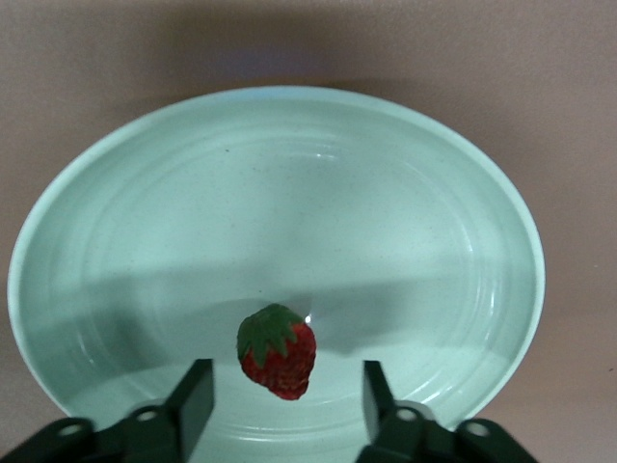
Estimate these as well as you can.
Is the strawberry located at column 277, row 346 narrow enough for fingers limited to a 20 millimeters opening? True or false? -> false
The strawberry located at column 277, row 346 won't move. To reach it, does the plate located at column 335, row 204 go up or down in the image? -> down
